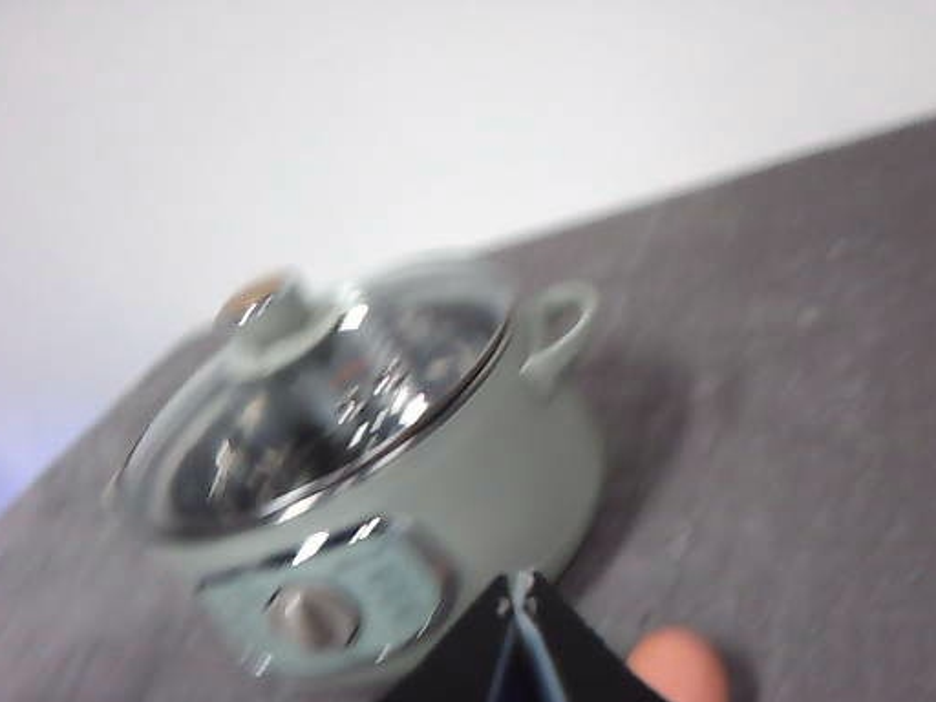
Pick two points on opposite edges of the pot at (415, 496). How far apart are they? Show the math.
True span ≈ 27.3 cm
Opposite edges: (109, 482), (604, 460)
Span in pixels = √((604 − 109)² + (482 − 460)²) = 495 px
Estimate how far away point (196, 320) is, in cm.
111.2
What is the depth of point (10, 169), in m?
1.013
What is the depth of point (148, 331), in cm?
114.5
